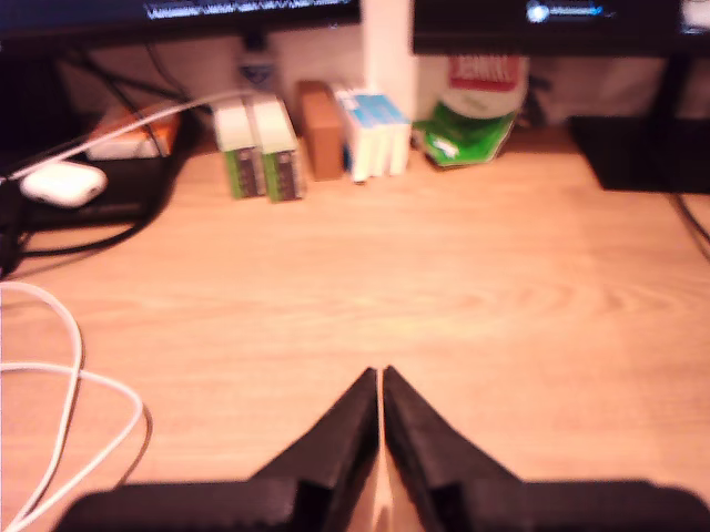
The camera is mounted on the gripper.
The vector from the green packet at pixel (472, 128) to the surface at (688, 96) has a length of 26.2 centimeters.
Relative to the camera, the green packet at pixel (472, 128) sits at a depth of 54.5 centimeters.
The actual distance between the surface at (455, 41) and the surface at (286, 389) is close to 33.9 centimeters.
